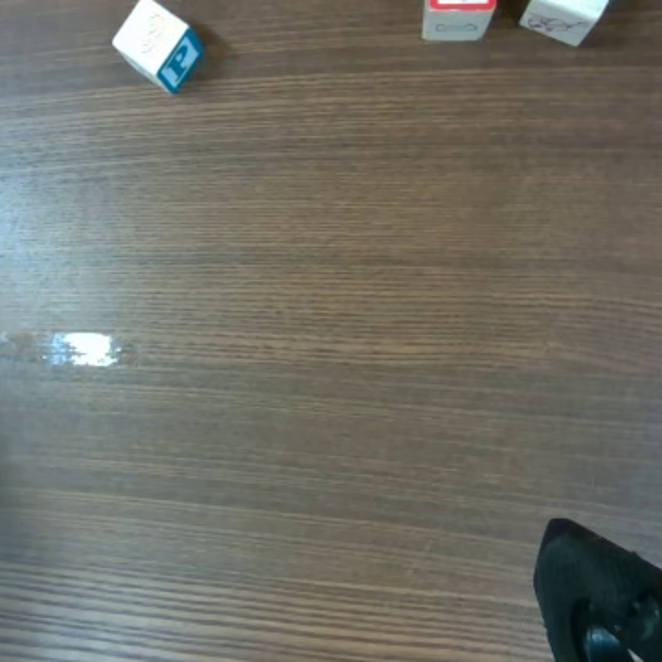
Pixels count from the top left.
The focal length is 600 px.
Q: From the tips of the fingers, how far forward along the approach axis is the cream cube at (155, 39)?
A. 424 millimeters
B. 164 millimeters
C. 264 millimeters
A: C. 264 millimeters
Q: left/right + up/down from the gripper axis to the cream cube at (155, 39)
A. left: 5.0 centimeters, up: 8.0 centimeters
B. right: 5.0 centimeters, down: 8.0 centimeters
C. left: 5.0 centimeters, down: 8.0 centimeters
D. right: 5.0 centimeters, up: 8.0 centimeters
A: A. left: 5.0 centimeters, up: 8.0 centimeters
